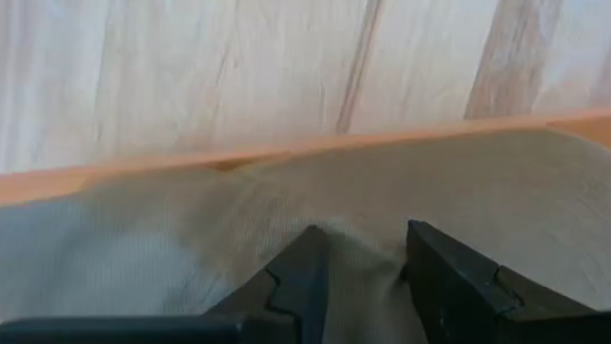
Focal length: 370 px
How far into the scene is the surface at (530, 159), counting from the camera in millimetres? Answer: Along the camera's viewing axis, the surface at (530, 159) is 124 millimeters out.
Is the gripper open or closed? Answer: The gripper is open, with a gap between its two fingers.
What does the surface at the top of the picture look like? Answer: It is a pale surface with a wood-grain pattern and some darker brown streaks.
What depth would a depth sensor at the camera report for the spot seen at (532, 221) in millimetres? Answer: The distance between the lens and the spot seen at (532, 221) is 113 millimeters.
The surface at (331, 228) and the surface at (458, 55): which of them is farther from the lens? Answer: Checking the surface at (331, 228) against the surface at (458, 55), the farther from the camera turns out to be the surface at (458, 55).
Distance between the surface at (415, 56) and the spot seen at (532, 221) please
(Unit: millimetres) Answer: The 3D distance between the surface at (415, 56) and the spot seen at (532, 221) comes to 71 millimeters.
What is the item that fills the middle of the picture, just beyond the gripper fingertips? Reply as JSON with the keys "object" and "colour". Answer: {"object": "fabric item", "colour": "greyish beige"}
